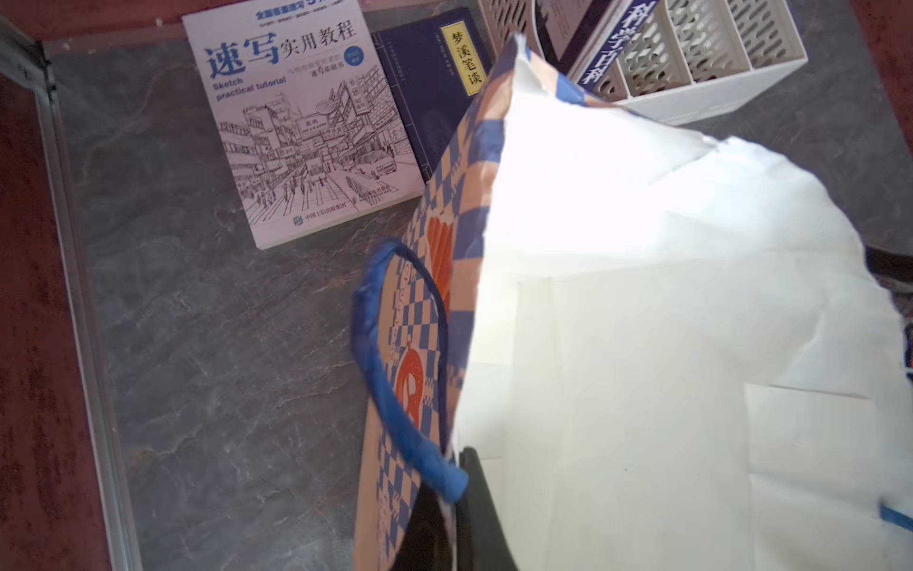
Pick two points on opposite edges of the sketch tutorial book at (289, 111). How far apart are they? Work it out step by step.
Real size ≈ 18.9 cm
Opposite edges: (220, 135), (386, 79)
Size in pixels = √((386 - 220)² + (135 - 79)²) = 175 px
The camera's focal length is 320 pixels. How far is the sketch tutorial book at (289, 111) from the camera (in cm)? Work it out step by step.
Depth = focal length · real size / size in pixels = 320 · 18.9 / 175 = 34.6 cm
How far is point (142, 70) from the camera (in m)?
0.353
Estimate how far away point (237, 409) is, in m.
0.325
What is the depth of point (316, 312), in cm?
34.7
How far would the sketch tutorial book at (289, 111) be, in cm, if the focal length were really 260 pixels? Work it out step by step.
Depth = focal length · real size / size in pixels = 260 · 18.9 / 175 = 28.1 cm
